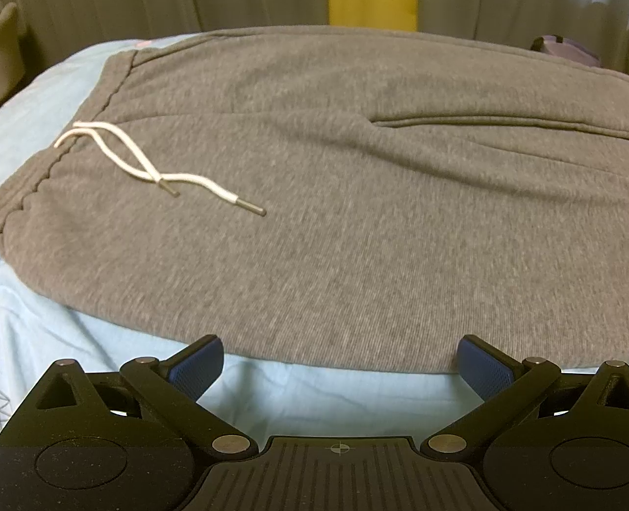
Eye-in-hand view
- Estimate the distance between the camera and the spot at x=44, y=310. Roughly is fine. Reply in plain English.
- Close to 202 mm.
- Camera distance of the spot at x=622, y=41? Roughly is fine. Reply in plain English.
- 841 mm, roughly.
- Which of the spot at x=372, y=289 and the spot at x=363, y=108 is at the greater distance from the camera? Reply in plain English.
- The spot at x=363, y=108, I'd say.
